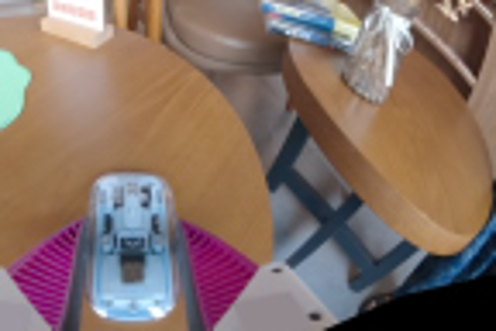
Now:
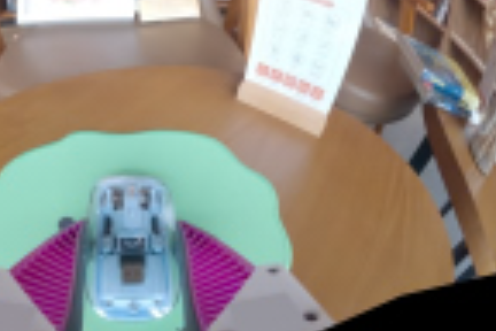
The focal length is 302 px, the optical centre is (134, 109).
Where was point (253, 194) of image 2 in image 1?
[15, 79]
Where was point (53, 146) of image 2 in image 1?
out of view
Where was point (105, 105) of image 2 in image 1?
out of view
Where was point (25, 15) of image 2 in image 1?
out of view
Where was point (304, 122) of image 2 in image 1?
[86, 39]
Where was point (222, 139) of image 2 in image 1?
[15, 52]
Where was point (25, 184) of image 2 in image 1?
out of view
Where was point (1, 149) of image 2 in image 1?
out of view
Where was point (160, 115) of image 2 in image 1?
out of view
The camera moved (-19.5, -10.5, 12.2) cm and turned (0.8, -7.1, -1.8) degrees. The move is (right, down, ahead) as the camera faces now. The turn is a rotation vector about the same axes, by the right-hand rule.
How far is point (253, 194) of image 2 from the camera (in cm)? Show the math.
Same point in image 1: (15, 79)
Lens distortion: too large to triangulate
Depth by eye ≈ 23.0 cm
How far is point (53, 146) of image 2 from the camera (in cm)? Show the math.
Same point in image 1: out of view, so can't triangulate
Depth by eye ≈ 27.7 cm
